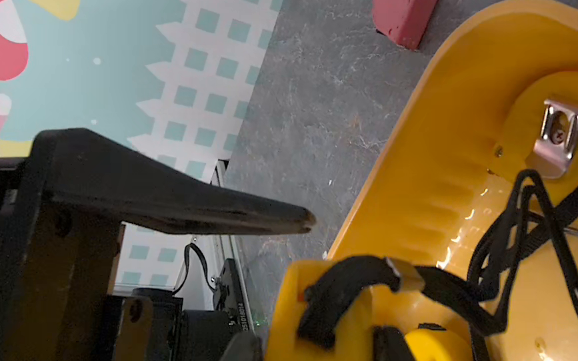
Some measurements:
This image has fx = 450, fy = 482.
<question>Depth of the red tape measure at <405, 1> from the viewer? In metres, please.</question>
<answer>0.304 metres</answer>
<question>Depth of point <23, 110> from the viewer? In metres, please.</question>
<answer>0.653 metres</answer>
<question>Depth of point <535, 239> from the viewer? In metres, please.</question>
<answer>0.195 metres</answer>
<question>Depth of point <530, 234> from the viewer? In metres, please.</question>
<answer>0.197 metres</answer>
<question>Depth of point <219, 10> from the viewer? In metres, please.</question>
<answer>0.646 metres</answer>
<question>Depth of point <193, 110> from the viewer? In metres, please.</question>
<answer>0.720 metres</answer>
